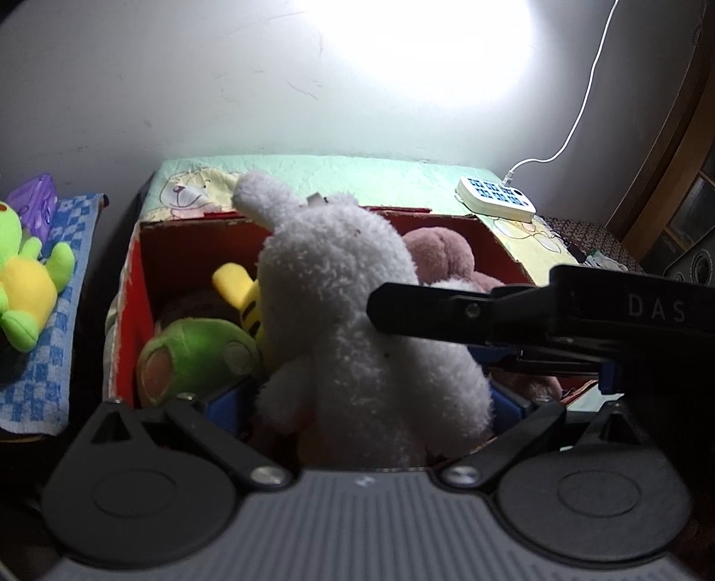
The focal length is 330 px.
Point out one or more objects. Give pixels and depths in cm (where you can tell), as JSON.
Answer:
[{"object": "green frog toy", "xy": [27, 277]}, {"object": "purple packet", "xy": [35, 200]}, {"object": "red cardboard box", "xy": [147, 286], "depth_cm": 19.7}, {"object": "yellow striped plush", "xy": [243, 299], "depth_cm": 19.5}, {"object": "green round plush", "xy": [196, 353], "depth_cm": 13.5}, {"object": "blue checked towel", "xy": [48, 370]}]

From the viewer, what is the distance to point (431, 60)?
0.52 m

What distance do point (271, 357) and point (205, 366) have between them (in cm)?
3.2

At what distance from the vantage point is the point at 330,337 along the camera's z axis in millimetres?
120

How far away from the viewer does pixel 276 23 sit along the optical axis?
38.4 cm

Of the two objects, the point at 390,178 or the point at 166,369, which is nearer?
the point at 166,369

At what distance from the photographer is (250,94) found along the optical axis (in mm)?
467

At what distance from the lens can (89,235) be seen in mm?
336

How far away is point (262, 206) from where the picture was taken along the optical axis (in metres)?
0.15

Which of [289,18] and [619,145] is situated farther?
[619,145]

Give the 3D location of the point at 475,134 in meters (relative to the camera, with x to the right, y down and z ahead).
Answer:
(0.254, -0.387, 0.694)

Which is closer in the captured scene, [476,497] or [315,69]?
[476,497]

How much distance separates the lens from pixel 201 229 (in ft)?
0.66

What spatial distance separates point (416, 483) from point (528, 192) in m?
1.05

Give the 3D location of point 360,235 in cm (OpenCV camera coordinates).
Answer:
(-0.3, -2.5, 13.0)

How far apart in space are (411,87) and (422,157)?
173mm

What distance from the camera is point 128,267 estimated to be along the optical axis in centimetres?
15.3

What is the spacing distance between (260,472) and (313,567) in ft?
0.09
